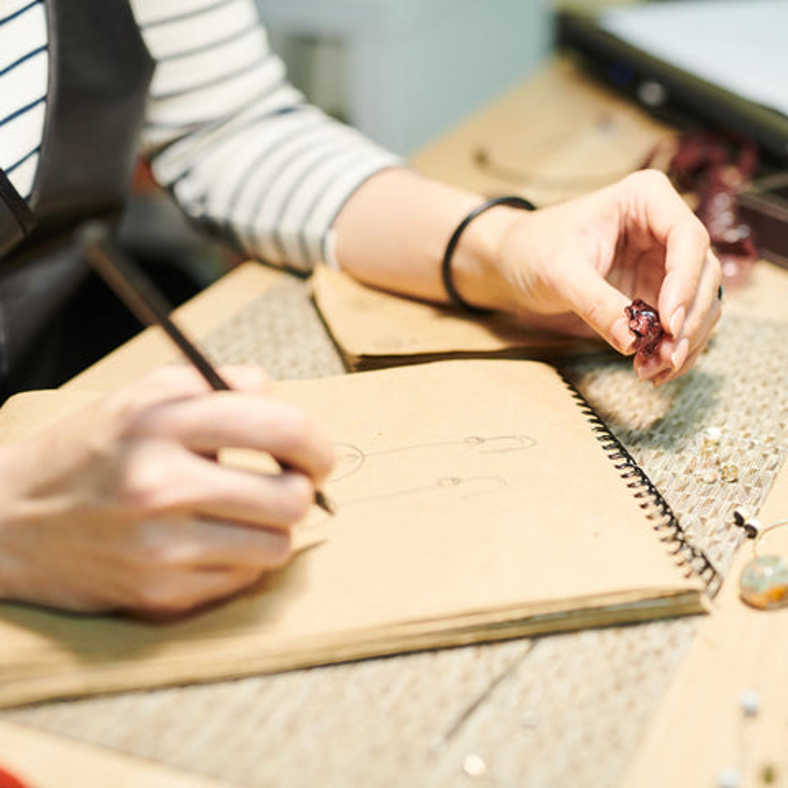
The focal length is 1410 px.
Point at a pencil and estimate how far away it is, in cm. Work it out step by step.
Position in the image: (151, 307)
Edge pixels: (82, 229), (332, 511)
Apparent size = √((332 − 82)² + (511 − 229)²) = 377 px
Physical size ≈ 16.0 cm
Distance from the camera = focal length × physical size ÷ apparent size = 1410 × 16.0 ÷ 377 = 59.8 cm
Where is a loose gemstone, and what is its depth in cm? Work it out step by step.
Position in the image: (644, 327)
Edge pixels: (637, 299), (652, 355)
Apparent size = √((652 − 637)² + (355 − 299)²) = 58 px
Physical size ≈ 3.1 cm
Distance from the camera = focal length × physical size ÷ apparent size = 1410 × 3.1 ÷ 58 = 75.4 cm
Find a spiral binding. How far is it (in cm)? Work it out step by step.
Position in the image: (650, 501)
Edge pixels: (563, 376), (716, 593)
Apparent size = √((716 − 563)² + (593 − 376)²) = 266 px
Physical size ≈ 13.2 cm
Distance from the camera = focal length × physical size ÷ apparent size = 1410 × 13.2 ÷ 266 = 70.0 cm
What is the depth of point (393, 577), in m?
0.656
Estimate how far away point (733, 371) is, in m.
0.839
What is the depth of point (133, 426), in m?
0.616
